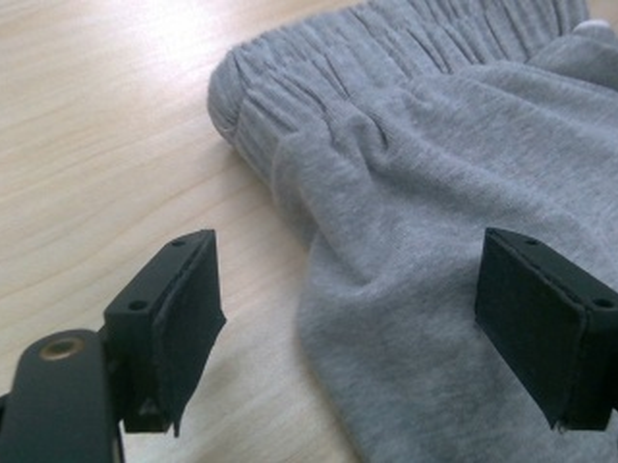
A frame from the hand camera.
Query: depth from camera for the spot at (132, 97)
Use mm.
Result: 173 millimeters
Query: Camera-to-spot at (66, 340) range (mm)?
Result: 66 millimeters
Query: I'm trying to tell which is farther from the camera, the spot at (572, 143) or the spot at (537, 249).
Result: The spot at (572, 143)
Query: i need the depth for the spot at (31, 39)
Use mm.
Result: 185 millimeters
Query: distance camera the spot at (228, 136)
Use mm.
Result: 142 millimeters
Query: Looking at this photo, what's the depth of the spot at (33, 307) (mm)?
Result: 126 millimeters
Query: Please estimate how far the spot at (132, 97) lies from the spot at (66, 340). Use mm.
Result: 134 millimeters
